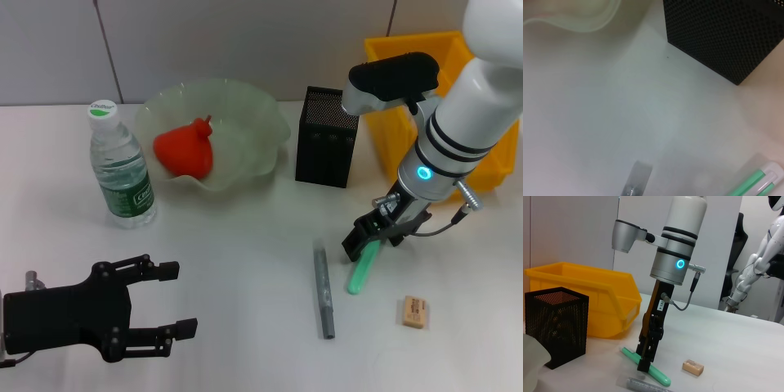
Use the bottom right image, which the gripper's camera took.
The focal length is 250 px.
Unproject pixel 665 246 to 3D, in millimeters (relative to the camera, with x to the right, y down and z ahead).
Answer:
(23, -73, 371)

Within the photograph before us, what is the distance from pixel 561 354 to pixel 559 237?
0.32m

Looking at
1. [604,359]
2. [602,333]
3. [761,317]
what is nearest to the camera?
[604,359]

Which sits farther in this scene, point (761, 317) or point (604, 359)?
point (761, 317)

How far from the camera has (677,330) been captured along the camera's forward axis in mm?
614

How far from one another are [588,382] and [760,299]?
7.886 ft

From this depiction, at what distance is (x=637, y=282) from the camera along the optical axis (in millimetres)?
917

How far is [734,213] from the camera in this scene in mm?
783

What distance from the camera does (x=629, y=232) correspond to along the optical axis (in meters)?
0.35

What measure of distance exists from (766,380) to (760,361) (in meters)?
0.07

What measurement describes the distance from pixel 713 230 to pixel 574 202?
0.44 meters

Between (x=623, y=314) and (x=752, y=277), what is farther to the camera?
(x=752, y=277)

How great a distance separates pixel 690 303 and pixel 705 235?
23.9 cm

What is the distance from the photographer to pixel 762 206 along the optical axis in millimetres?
2395

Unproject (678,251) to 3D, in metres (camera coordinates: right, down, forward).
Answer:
(0.041, -0.065, 0.368)

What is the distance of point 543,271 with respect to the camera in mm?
548

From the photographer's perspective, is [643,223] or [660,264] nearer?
[660,264]

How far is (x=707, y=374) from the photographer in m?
0.44

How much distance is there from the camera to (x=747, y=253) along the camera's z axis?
2.54m

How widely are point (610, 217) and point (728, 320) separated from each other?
50.2 cm

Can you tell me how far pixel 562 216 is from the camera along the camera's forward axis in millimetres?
600

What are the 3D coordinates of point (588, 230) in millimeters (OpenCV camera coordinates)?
(-181, -185, 721)

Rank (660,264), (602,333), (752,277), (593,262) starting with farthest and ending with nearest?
(752,277)
(593,262)
(602,333)
(660,264)
